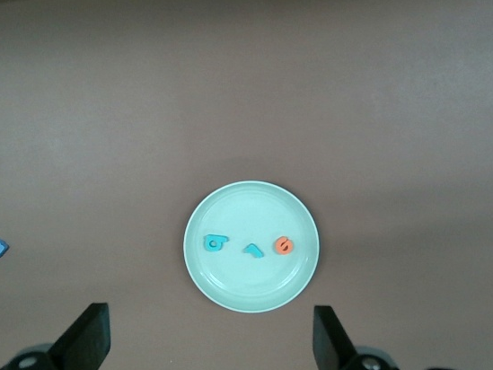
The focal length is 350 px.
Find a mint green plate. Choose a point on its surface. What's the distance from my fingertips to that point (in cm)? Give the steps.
Where the fingertips would meet: pixel (214, 313), depth ≈ 16.4 cm
Mint green plate: pixel (254, 212), depth ≈ 52.8 cm
Ahead = object depth − fingertip depth = 52.8 − 16.4 = 36.4 cm
Right of the fingertips ≈ 3.7 cm
Down from the fingertips ≈ -2.0 cm
Total distance = √(ahead² + right² + down²) = √(36.4² + 3.7² + (-2.0)²) = 36.6 cm
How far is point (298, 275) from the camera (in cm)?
52.7
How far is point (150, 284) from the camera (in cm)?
54.6
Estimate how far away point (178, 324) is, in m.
0.551
